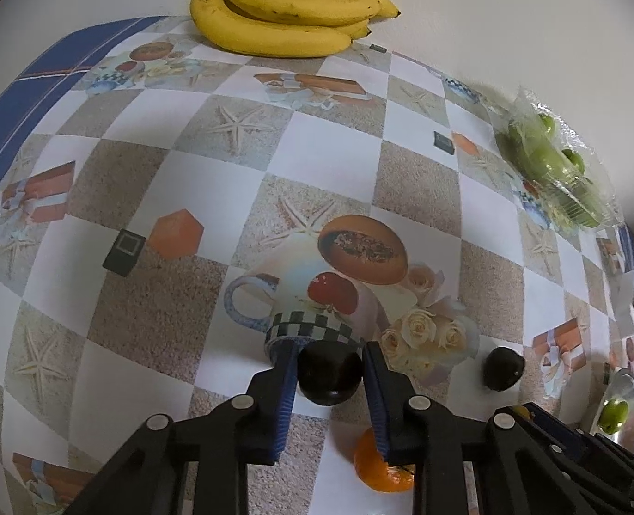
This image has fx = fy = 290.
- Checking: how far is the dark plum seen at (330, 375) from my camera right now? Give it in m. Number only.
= 0.103
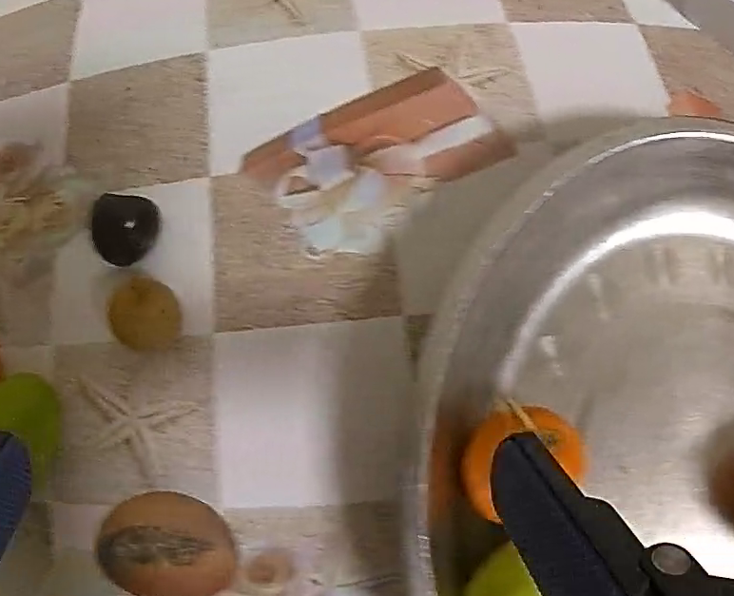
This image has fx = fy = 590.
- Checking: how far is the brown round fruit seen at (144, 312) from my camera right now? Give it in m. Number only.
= 0.180
